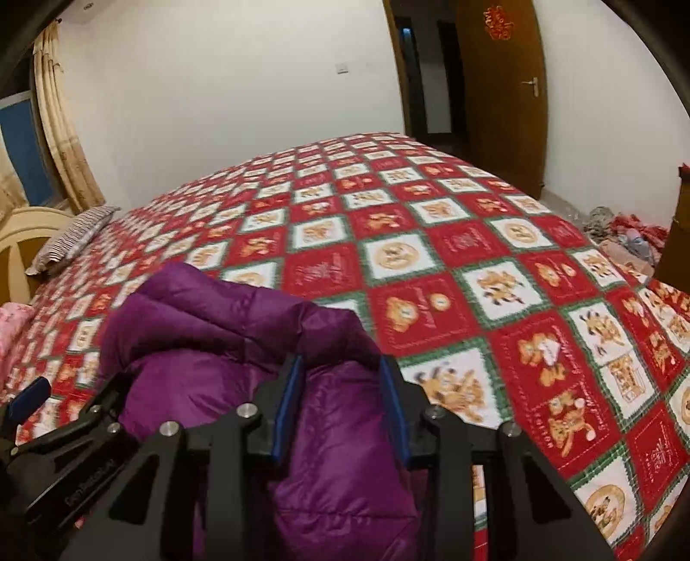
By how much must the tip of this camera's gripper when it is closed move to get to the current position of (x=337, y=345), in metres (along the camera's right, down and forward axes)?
(-0.001, -0.014, -0.016)

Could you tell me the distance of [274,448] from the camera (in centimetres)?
6.1

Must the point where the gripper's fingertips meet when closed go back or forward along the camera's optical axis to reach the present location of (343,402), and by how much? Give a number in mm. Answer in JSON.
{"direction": "back", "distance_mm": 33}

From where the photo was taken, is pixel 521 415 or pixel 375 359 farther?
pixel 521 415

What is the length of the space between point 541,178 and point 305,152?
6.070ft

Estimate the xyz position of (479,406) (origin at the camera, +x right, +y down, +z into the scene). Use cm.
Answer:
(10.5, 8.2, 16.2)

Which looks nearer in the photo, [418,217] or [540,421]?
[540,421]

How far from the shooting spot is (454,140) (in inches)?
125.64

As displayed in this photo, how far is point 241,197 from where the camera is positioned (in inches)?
23.90

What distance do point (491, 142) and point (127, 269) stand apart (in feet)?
8.867

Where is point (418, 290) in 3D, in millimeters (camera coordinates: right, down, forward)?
(85, -5, 266)

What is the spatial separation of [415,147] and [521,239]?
1.889 ft

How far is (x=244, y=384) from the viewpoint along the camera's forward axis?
0.335 feet

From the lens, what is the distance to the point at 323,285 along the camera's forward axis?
299 millimetres

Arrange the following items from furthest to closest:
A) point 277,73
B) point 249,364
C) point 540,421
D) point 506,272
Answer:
point 277,73
point 506,272
point 540,421
point 249,364

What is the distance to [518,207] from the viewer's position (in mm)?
360

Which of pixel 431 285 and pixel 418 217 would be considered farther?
pixel 418 217

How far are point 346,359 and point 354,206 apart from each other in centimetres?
37.4

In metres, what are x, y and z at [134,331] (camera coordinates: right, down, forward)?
(-0.096, 0.017, 0.098)

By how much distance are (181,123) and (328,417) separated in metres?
2.215

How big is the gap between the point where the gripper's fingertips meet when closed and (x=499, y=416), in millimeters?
130

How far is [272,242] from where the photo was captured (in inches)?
15.45

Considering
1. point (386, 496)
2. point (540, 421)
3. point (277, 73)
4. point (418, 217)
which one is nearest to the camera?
point (386, 496)

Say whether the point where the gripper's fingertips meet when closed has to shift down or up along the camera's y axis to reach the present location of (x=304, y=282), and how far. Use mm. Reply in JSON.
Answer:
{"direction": "up", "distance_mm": 50}

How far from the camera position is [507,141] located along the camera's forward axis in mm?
1622

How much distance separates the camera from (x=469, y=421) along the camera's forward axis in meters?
0.156

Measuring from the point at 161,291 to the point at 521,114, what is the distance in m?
2.392
